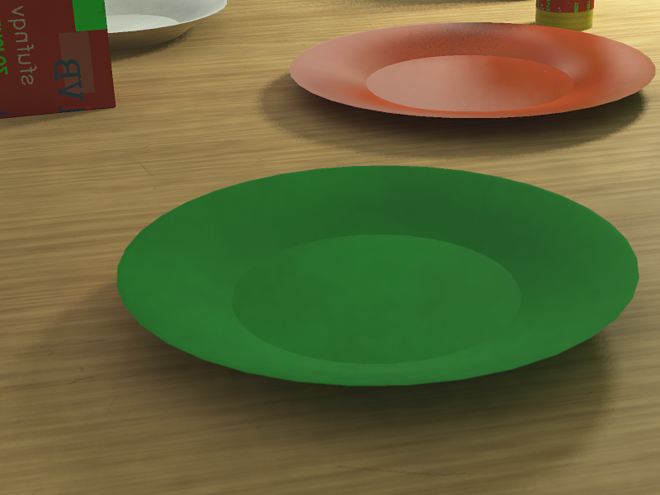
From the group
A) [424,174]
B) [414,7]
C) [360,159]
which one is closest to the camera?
[424,174]

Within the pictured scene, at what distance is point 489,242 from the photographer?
50.7 cm

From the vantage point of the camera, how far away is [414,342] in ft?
1.414

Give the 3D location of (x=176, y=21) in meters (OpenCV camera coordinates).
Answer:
(-0.127, -0.187, 0.940)

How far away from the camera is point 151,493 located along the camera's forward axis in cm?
35.5

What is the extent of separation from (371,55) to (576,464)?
0.487 meters

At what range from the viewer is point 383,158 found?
2.074 ft

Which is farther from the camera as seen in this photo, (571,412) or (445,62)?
(445,62)

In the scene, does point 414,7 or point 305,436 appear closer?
point 305,436

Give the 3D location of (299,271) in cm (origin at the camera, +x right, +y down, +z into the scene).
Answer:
(-1.3, 1.1, 49.1)

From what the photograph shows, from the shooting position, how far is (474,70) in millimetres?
778

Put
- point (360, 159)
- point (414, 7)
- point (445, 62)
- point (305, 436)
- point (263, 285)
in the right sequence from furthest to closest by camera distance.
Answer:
point (414, 7) → point (445, 62) → point (360, 159) → point (263, 285) → point (305, 436)

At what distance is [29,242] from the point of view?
538 millimetres

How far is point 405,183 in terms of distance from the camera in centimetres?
54.8

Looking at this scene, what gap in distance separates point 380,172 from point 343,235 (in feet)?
0.153

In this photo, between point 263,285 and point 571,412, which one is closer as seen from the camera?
point 571,412

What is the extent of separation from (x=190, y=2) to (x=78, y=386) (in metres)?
0.604

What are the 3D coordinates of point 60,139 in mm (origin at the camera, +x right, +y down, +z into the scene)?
(-161, -65, 680)

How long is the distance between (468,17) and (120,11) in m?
0.296

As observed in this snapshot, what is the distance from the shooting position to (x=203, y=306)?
45.3 centimetres

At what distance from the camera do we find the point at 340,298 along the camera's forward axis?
1.532 ft

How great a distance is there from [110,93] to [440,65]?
228mm
